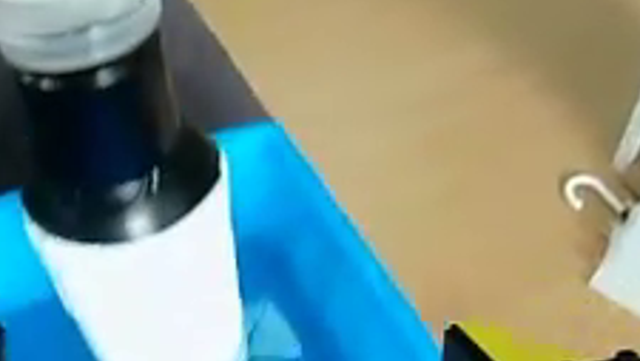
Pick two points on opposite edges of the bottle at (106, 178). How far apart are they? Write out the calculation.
Actual size ≈ 5.8 cm
Endpoints: (23, 193), (219, 158)
Apparent size = √((219 − 23)² + (193 − 158)²) = 199 px
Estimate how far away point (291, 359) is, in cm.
25.9
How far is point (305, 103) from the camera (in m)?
1.633
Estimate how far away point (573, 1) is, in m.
1.971
